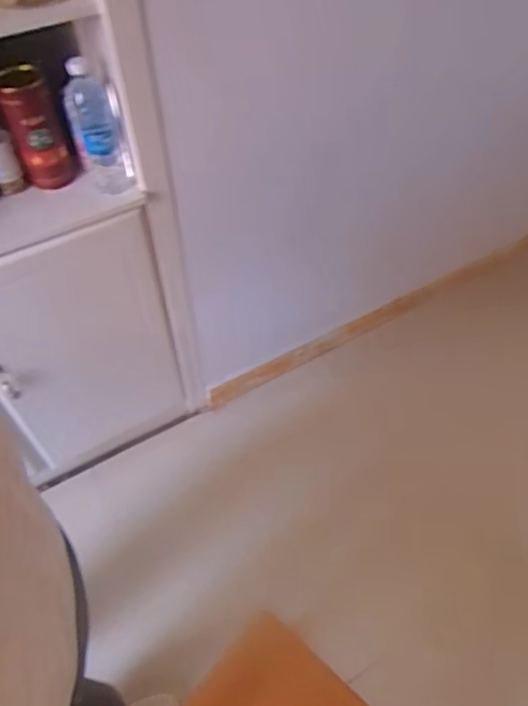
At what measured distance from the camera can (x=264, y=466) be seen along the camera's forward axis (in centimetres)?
151.5

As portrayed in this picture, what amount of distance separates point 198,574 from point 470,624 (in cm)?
65.2

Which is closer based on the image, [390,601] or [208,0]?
[208,0]

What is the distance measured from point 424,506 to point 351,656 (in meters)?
0.404

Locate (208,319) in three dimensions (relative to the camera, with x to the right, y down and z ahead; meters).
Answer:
(-0.154, -0.093, 1.444)

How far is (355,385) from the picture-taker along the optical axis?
5.198 feet

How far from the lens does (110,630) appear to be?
3.974 ft

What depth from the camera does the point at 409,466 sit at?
1.418 m

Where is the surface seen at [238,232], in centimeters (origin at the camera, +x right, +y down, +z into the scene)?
(-6.5, -30.4, 132.5)

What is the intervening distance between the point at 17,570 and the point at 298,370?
1.340 metres

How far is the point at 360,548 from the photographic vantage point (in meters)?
1.347

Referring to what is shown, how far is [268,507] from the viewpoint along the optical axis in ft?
4.752

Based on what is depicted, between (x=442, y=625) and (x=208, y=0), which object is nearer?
(x=208, y=0)

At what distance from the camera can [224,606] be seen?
1279 mm

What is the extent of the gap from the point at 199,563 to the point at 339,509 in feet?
1.296

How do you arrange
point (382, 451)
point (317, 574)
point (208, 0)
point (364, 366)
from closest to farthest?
point (208, 0)
point (317, 574)
point (382, 451)
point (364, 366)

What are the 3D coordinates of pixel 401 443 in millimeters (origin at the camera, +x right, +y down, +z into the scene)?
(379, 251, 1451)

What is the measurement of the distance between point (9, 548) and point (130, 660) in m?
1.019

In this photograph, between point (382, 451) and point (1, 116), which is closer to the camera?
point (1, 116)

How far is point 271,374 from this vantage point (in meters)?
1.582

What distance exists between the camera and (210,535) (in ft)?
4.628

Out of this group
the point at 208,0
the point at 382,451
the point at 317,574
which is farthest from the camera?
the point at 382,451

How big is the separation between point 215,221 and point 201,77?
15.86 inches
